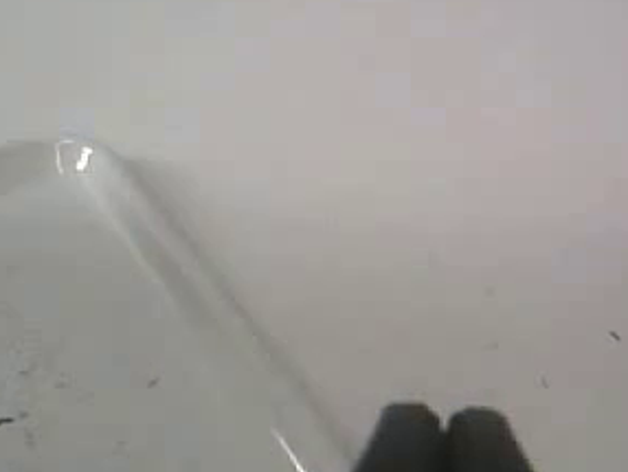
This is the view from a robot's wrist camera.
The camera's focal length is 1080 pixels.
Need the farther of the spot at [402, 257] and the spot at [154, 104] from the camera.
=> spot at [154, 104]
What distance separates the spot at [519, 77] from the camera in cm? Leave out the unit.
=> 50.2
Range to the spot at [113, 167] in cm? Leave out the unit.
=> 44.4
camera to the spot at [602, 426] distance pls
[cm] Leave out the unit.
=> 32.8
